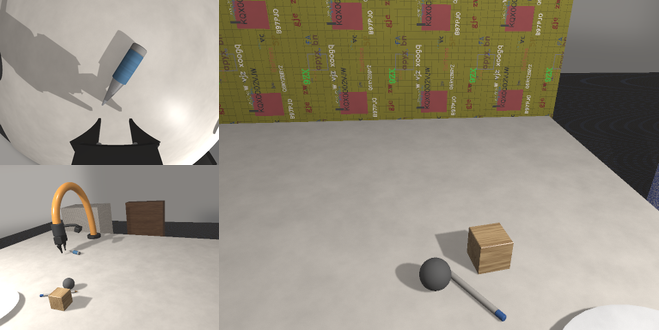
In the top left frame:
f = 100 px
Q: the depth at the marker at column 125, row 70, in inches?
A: That's 3.9 in.
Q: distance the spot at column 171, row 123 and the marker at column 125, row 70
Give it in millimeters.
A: Estimated: 149 mm.
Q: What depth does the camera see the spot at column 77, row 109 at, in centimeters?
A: I'd say 14.0 cm.
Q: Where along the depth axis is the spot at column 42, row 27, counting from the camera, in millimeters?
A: Depth: 99 mm.
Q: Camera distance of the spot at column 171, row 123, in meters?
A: The depth is 0.151 m.
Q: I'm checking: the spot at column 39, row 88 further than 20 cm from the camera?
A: No
